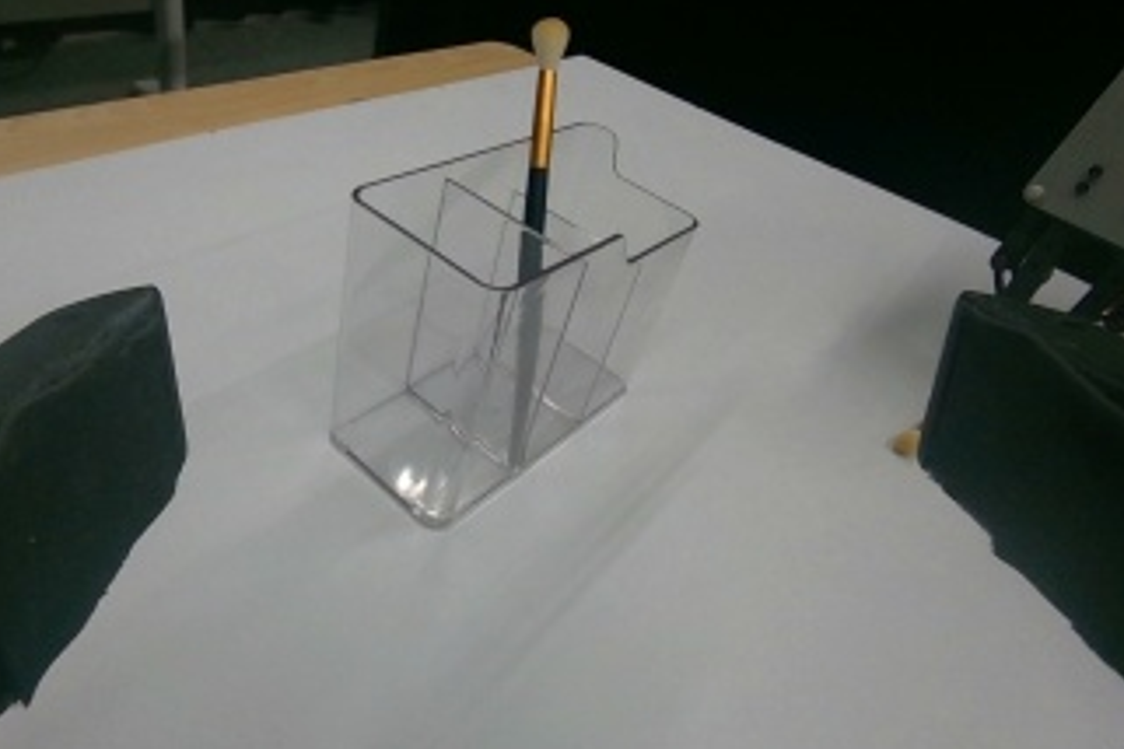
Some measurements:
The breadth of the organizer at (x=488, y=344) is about 14.8cm.
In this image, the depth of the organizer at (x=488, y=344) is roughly 21.0cm.
